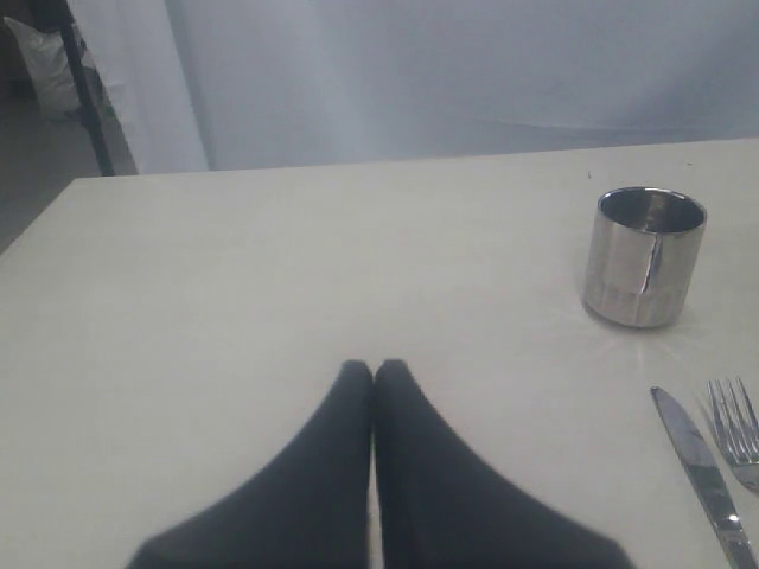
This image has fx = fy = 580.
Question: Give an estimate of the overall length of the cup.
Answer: 10.0 cm.

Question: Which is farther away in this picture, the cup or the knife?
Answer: The cup.

